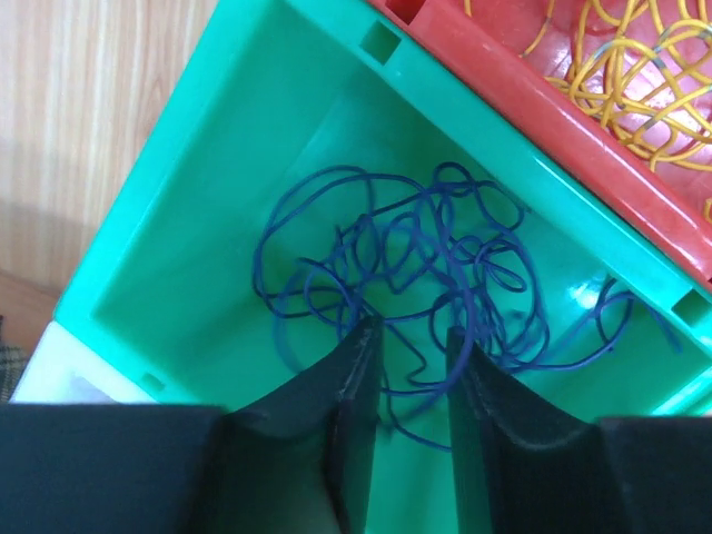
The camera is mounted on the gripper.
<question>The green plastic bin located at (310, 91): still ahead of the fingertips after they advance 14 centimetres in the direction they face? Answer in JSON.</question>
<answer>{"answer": false}</answer>
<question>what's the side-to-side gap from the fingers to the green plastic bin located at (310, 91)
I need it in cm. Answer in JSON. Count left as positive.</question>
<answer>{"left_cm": 3.3}</answer>
